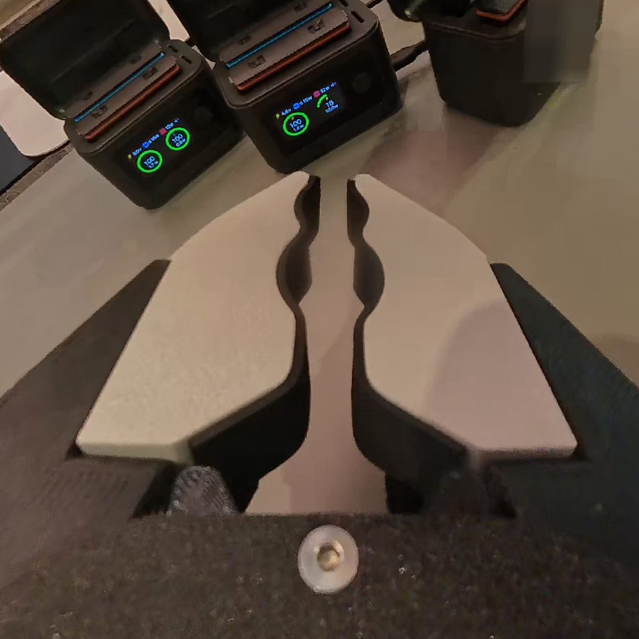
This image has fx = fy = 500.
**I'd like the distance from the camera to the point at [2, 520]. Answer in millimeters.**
63 mm

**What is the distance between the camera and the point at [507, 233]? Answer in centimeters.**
18.7 cm

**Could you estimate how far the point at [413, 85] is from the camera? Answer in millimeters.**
234 mm

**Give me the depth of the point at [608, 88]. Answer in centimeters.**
19.3 cm

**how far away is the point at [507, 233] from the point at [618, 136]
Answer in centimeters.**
6.2 cm

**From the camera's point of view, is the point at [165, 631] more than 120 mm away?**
No

